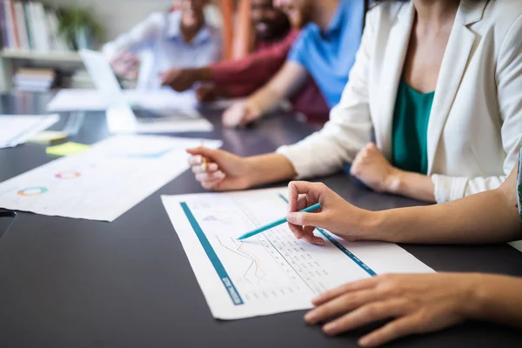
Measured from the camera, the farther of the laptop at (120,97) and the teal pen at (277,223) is the laptop.
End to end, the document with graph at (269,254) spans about 12.4 in.
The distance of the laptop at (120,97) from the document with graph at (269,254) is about 42.2 in.
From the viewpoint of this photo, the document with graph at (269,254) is 31.5 in away.
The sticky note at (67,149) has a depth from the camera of 46.8 in.
